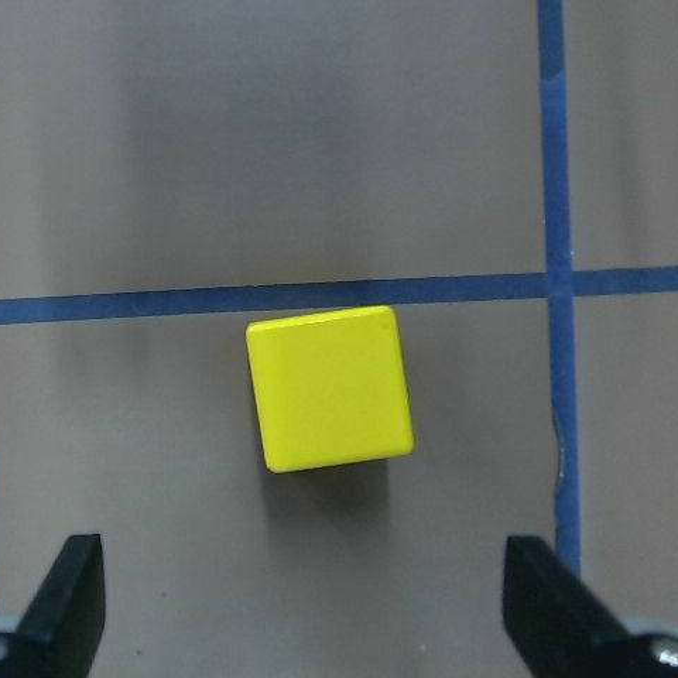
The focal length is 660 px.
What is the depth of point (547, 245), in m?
0.27
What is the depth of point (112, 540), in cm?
27.7
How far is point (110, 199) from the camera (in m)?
0.27
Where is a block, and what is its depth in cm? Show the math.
Pixel: (326, 370)
Edge pixels: (319, 314), (340, 464)
Span in the image = sqrt((340 - 319)^2 + (464 - 314)^2) = 151 px
Physical span: about 5.1 cm
Distance from the camera = focal length * physical span / span in the image = 660 * 5.1 / 151 = 22.3 cm
